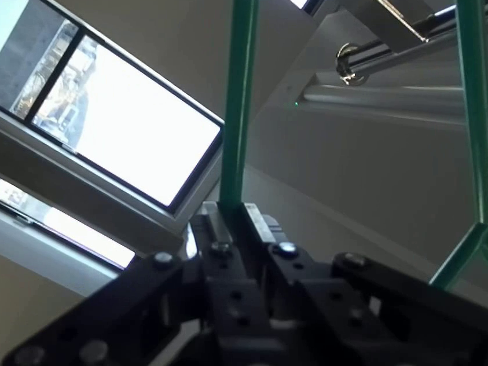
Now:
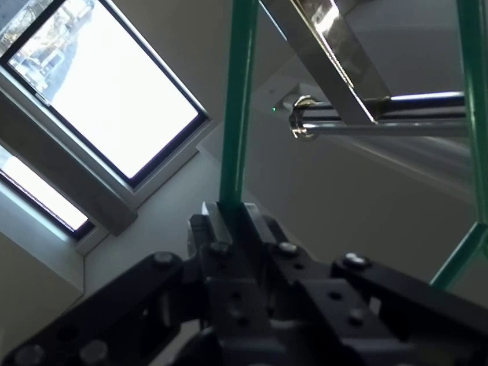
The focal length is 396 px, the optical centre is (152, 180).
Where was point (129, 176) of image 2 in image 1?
[166, 204]
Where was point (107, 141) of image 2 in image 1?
[138, 175]
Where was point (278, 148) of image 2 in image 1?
[310, 140]
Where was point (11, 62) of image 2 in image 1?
[34, 122]
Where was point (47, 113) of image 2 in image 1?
[76, 161]
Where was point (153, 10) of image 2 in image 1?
[155, 41]
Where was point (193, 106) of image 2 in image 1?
[213, 122]
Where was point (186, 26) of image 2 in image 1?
[189, 49]
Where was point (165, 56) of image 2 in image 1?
[176, 81]
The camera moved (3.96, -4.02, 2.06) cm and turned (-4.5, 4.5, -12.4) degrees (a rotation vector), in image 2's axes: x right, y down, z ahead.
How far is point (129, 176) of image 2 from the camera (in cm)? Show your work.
In image 1: (166, 204)
Lens distortion: small
With the camera's turn undone = (166, 204) rotated by (4.5, -4.5, 12.4) degrees = (133, 172)
Parallax in x = 133 - 129 = 4 px, too small to triangulate
Depth ≈ 378.5 cm
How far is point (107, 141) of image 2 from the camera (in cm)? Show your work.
In image 1: (138, 175)
Lens distortion: small
With the camera's turn undone = (138, 175) rotated by (4.5, -4.5, 12.4) degrees = (112, 138)
Parallax in x = 112 - 107 = 5 px, too small to triangulate
Depth ≈ 365.8 cm
